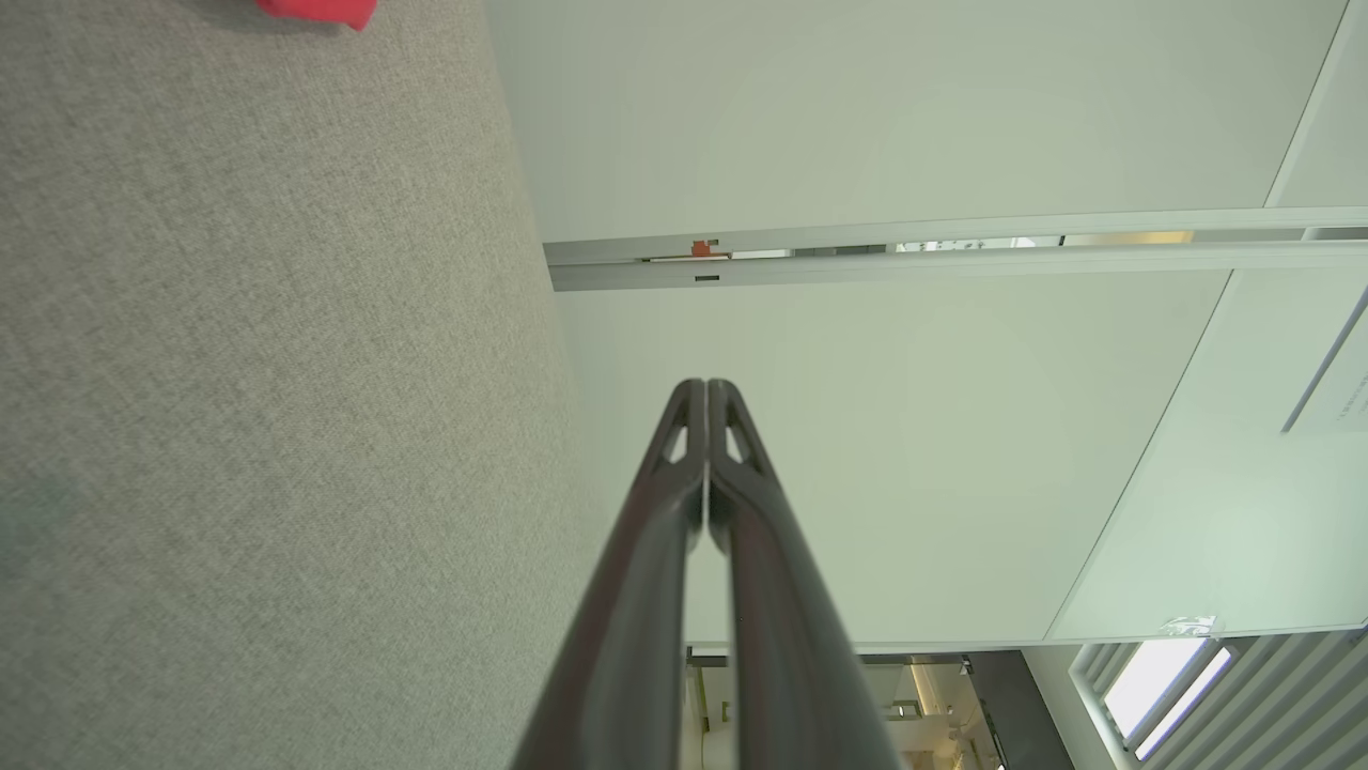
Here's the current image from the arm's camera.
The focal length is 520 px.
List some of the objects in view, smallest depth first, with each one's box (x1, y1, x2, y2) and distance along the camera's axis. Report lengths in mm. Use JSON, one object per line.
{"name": "white partition panel", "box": [488, 0, 1344, 242], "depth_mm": 639}
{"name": "white partition panel", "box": [557, 272, 1228, 647], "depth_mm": 875}

